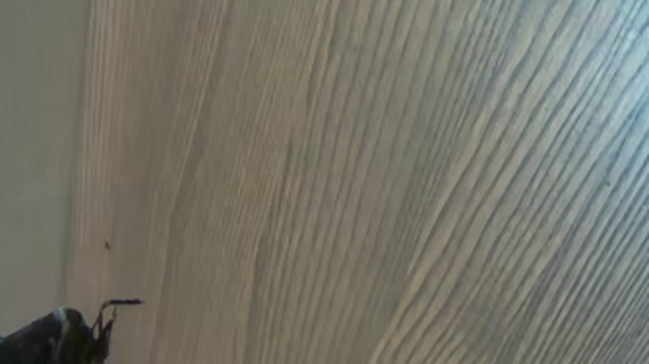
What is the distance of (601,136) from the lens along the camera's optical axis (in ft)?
0.95

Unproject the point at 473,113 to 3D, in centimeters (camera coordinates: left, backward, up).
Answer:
(-8.2, -33.7, 3.8)

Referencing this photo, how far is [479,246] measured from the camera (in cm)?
35.9

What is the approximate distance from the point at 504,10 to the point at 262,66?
19.3cm

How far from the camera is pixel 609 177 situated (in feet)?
0.96

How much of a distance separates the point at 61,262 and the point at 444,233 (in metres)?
0.52

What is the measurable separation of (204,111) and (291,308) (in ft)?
0.54

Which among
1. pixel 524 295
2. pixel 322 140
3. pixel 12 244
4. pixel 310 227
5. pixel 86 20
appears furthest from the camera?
pixel 12 244

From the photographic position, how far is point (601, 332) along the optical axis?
31.9 centimetres

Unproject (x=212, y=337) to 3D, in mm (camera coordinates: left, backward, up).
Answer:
(94, -583, -134)

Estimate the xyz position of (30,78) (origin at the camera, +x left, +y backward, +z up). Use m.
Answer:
(0.254, -0.586, 0.093)

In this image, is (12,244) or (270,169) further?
(12,244)

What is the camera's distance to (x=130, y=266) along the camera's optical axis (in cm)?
64.9

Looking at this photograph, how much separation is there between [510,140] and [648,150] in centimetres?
7.2

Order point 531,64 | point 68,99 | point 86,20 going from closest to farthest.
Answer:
point 531,64
point 86,20
point 68,99

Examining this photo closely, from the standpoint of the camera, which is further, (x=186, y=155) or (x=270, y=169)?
(x=186, y=155)

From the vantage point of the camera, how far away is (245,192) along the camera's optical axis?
1.631 ft

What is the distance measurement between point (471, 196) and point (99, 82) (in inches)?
15.49

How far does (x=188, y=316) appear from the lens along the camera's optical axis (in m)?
0.60

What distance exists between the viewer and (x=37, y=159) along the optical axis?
2.114 feet

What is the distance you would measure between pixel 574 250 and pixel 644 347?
0.190 feet

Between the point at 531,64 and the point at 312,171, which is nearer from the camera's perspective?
the point at 531,64

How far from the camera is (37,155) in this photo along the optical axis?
0.64 metres
